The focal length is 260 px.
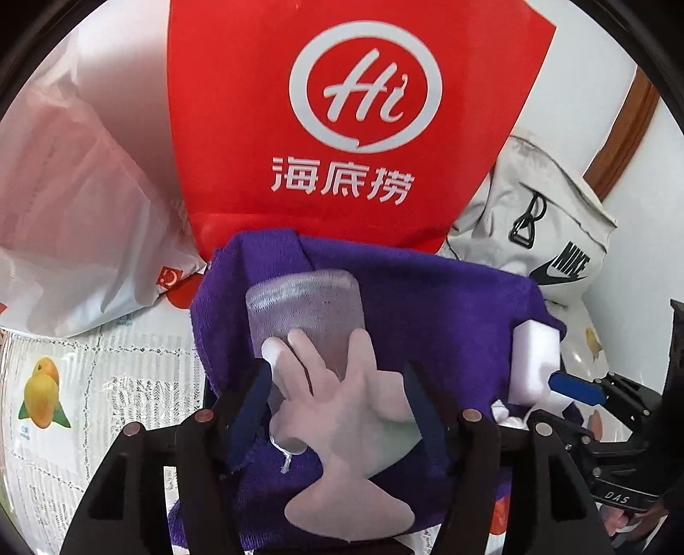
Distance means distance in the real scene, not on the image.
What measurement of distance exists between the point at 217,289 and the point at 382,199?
0.131 m

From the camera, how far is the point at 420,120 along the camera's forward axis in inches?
4.97

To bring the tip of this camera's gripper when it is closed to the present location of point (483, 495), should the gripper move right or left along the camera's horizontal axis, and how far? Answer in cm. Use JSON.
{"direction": "right", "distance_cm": 3.5}

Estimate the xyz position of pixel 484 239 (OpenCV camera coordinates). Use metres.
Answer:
(0.161, -0.063, 0.252)

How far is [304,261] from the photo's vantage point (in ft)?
0.655

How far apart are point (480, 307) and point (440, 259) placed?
75mm

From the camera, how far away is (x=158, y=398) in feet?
0.465

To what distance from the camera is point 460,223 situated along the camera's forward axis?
0.274 m

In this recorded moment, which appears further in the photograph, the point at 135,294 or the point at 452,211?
the point at 452,211

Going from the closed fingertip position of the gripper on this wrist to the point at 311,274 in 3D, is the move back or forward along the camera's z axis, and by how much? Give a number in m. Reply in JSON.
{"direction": "forward", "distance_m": 0.067}

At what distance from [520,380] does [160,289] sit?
325 mm

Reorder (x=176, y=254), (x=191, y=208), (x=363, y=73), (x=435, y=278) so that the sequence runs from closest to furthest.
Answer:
1. (x=363, y=73)
2. (x=191, y=208)
3. (x=176, y=254)
4. (x=435, y=278)

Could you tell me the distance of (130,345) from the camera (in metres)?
0.154

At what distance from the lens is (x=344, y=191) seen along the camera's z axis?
172mm

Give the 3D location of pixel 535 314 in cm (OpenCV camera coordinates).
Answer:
(23.0, 2.0, 24.2)

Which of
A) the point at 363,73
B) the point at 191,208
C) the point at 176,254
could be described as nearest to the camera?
the point at 363,73

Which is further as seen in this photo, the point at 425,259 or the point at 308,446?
the point at 425,259

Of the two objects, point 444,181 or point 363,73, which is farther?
point 444,181

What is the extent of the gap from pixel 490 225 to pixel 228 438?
0.291 metres

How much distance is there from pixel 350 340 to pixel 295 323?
0.130 ft

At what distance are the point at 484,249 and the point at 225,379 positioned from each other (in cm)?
27.5

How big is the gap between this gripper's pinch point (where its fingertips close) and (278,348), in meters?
0.044

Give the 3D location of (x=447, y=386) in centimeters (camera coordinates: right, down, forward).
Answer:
(9.1, 7.5, 19.6)

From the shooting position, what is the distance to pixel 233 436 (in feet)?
0.227

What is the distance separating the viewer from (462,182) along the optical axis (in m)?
0.171

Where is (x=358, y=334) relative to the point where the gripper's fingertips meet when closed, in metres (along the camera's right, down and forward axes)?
(0.015, -0.009, 0.050)

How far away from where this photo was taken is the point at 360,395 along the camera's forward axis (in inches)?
5.17
